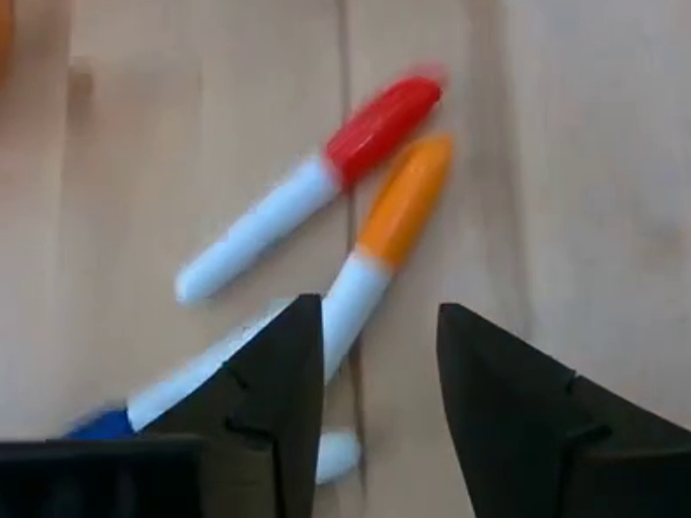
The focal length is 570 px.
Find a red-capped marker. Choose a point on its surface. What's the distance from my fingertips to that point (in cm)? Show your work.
Where the fingertips would meet: pixel (384, 325), depth ≈ 11.0 cm
Red-capped marker: pixel (371, 134), depth ≈ 14.6 cm
Forward = object depth − fingertip depth = 14.6 − 11.0 = 3.6 cm
Right of the fingertips ≈ 0.0 cm
Down from the fingertips ≈ -4.3 cm
Total distance = √(forward² + right² + down²) = √(3.6² + 0.0² + (-4.3)²) = 5.6 cm
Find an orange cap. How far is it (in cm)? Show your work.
Location: (415, 183)
Edges: (377, 256), (441, 135)
Size in the image = √((441 − 377)² + (256 − 135)²) = 137 px
Real size ≈ 3.7 cm
Depth = focal length × real size / size in the image = 570 × 3.7 / 137 = 15.4 cm
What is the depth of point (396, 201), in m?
0.144
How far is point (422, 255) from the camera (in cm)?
14.7
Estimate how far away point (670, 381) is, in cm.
13.3
